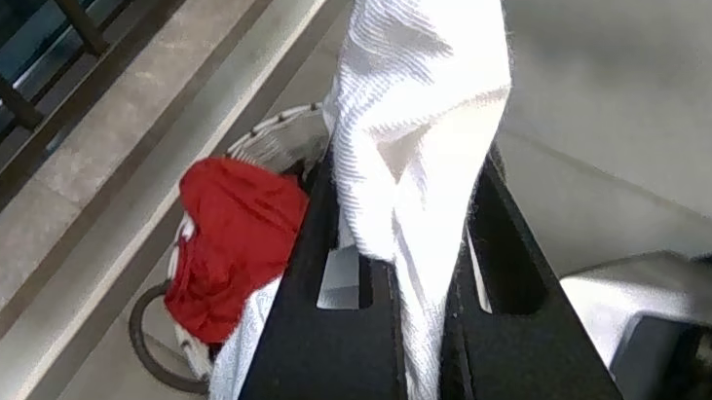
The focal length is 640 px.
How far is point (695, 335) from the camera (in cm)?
72.6
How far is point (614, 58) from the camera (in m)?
1.19
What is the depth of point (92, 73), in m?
0.85
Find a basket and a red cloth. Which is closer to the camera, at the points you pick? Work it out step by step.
Basket: pixel (285, 142), depth: about 82.8 cm
Red cloth: pixel (246, 202), depth: about 69.8 cm
Compare the depths: 69.8 < 82.8
Answer: red cloth
